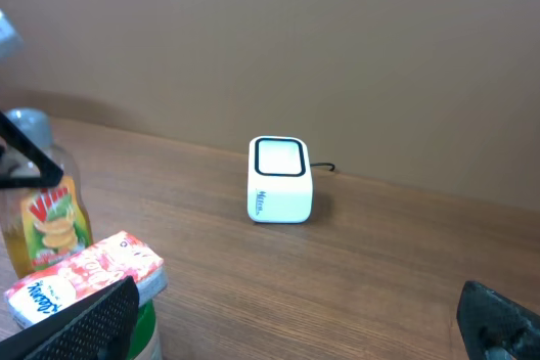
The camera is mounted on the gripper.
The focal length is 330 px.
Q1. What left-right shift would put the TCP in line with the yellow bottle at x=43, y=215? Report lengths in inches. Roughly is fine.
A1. 8 in left

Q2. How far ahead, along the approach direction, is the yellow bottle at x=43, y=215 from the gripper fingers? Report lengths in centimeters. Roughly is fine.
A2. 15 cm

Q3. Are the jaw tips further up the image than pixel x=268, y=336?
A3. yes

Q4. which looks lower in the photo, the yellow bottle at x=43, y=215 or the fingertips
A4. the fingertips

